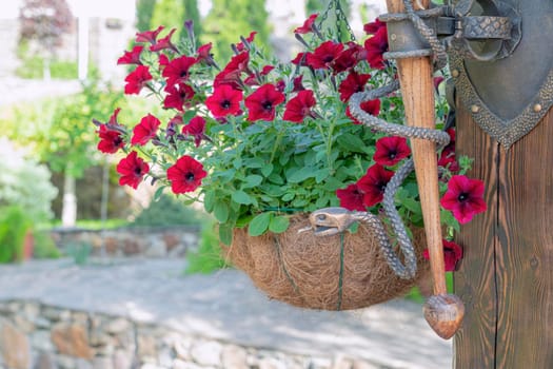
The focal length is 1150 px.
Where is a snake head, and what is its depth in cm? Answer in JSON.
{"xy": [330, 220], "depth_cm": 152.0}
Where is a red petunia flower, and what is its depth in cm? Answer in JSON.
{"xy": [463, 198], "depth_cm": 156.6}
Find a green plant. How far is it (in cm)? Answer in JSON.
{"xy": [270, 132], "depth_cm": 185.0}
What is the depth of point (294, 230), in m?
1.760
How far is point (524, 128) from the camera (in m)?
1.622
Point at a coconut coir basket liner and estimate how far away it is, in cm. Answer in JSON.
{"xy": [322, 266], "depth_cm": 174.6}
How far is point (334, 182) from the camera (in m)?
1.748
